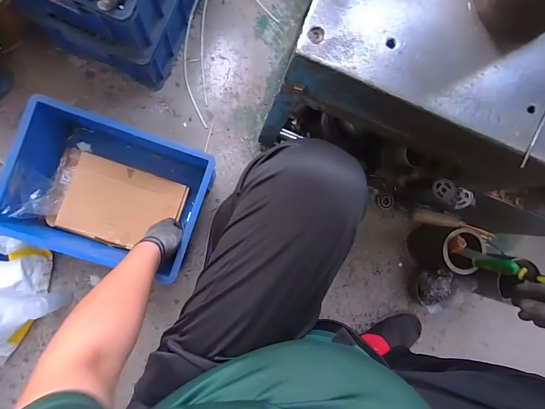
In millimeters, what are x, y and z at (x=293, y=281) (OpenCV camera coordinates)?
(24, 91, 352)

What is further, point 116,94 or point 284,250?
point 116,94

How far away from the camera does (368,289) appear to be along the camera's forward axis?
86.1cm

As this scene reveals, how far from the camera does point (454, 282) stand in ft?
2.661

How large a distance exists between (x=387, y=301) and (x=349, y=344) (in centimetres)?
52.3

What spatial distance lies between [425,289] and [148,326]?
0.739m

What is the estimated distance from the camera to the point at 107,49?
659 millimetres

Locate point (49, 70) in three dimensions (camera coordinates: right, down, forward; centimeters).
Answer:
(-55.7, -33.4, 74.1)

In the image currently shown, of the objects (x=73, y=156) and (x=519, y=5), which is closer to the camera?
(x=519, y=5)

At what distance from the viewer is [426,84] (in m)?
0.425

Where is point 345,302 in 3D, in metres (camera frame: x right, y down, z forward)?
(0.203, 0.275, 0.840)

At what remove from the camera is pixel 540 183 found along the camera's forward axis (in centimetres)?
61.2

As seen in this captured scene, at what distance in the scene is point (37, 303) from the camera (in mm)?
618

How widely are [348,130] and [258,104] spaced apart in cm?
26.0

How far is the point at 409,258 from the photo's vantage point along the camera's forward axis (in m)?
0.884

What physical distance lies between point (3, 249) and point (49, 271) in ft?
0.345

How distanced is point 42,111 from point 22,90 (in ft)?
0.626

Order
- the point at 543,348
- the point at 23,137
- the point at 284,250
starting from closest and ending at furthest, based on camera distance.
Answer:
the point at 284,250, the point at 23,137, the point at 543,348

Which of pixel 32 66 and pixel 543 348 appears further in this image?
pixel 543 348

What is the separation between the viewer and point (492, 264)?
2.287 ft

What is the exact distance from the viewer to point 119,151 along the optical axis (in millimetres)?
755

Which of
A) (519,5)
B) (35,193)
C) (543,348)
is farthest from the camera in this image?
(543,348)

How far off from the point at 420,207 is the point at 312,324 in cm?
57.5
